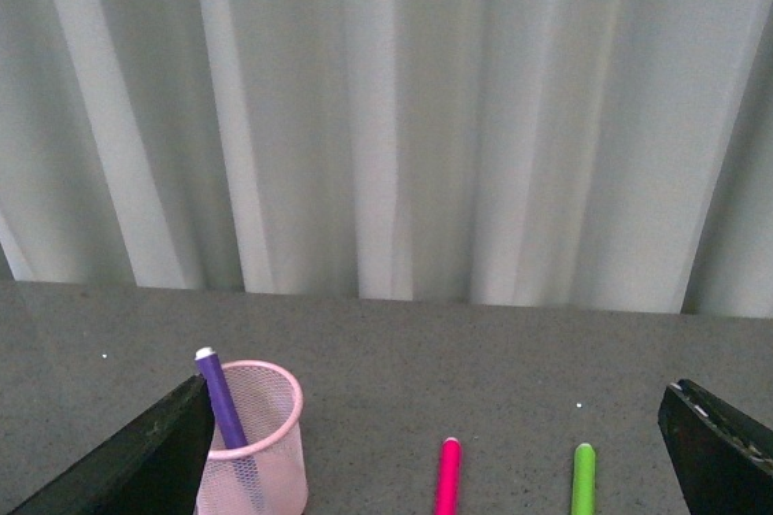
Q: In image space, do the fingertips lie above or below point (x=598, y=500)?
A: above
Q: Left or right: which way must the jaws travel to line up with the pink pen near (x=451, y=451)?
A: right
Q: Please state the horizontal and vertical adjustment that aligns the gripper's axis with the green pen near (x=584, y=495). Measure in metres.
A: right by 0.139, down by 0.271
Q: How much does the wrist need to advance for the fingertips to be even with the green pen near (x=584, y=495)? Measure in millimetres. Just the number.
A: 187
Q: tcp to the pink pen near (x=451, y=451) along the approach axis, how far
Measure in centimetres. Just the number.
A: 23.2
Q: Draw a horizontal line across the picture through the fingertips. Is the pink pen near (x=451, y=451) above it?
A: no
